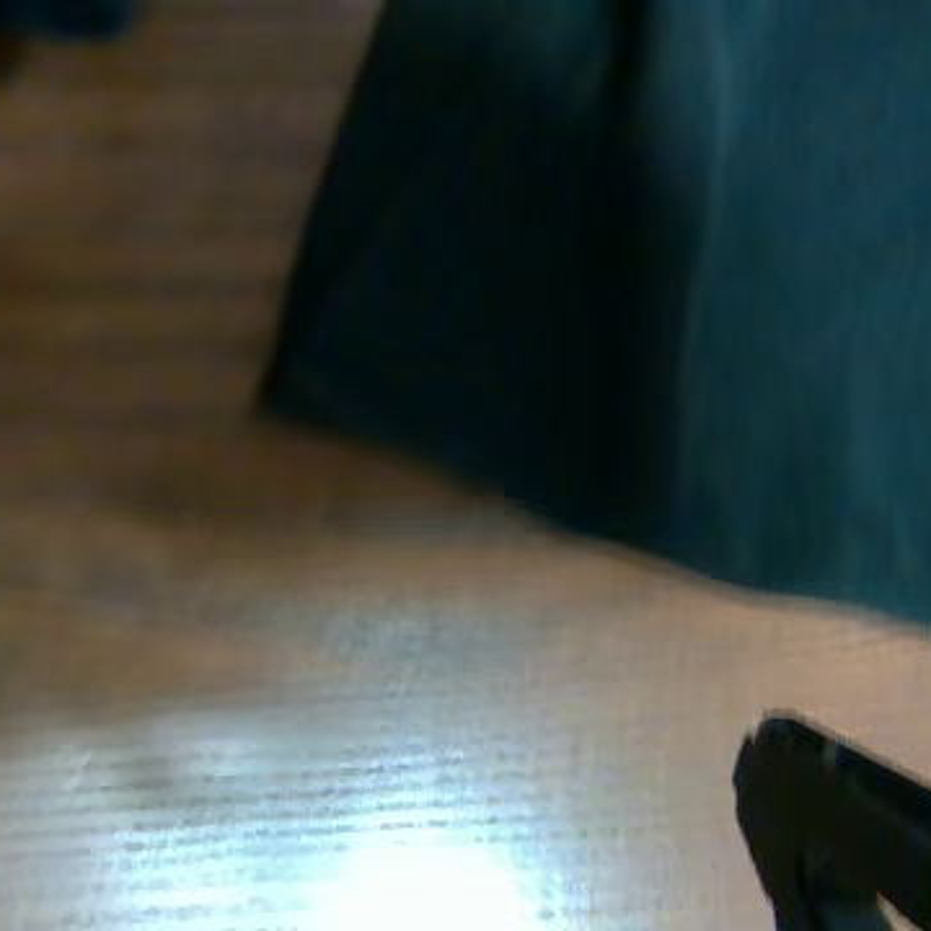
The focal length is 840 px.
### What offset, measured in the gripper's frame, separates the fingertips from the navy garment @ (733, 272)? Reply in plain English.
To get to the navy garment @ (733, 272): 6.4 cm to the right, 4.0 cm up and 6.6 cm forward.

